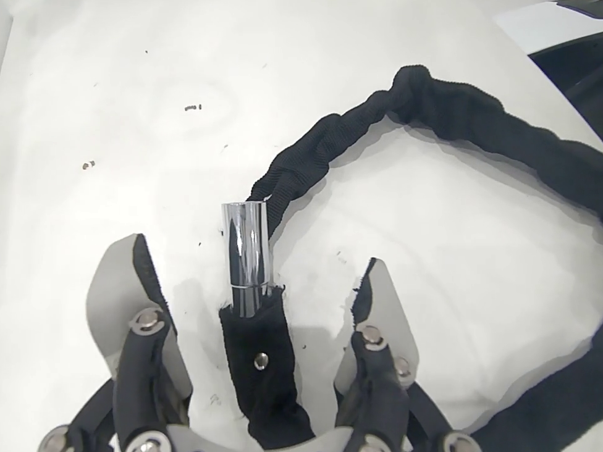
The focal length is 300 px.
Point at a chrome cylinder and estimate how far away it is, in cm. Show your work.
Location: (249, 257)
Edge pixels: (243, 202), (253, 314)
Span in pixels = sqrt((253 - 243)**2 + (314 - 202)**2) = 112 px
Actual span ~ 4.5 cm
Distance from the camera = focal length * actual span / span in pixels = 300 * 4.5 / 112 = 12.1 cm
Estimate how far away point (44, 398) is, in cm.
14.9
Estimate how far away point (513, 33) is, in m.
0.485
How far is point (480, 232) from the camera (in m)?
0.140
